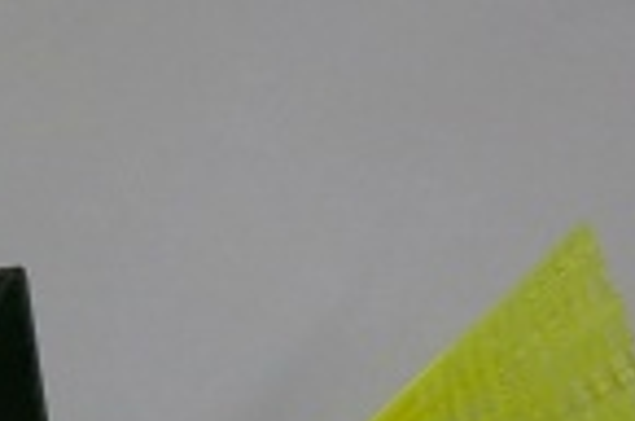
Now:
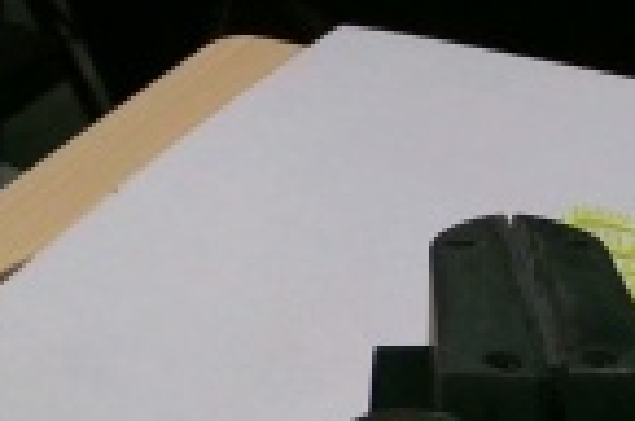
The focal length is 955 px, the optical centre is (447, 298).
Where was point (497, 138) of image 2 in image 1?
out of view
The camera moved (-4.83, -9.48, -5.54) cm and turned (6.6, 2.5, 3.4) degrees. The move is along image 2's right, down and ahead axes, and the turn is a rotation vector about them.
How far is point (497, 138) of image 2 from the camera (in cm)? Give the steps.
Same point in image 1: out of view, so can't triangulate
Estimated depth ≈ 48.0 cm
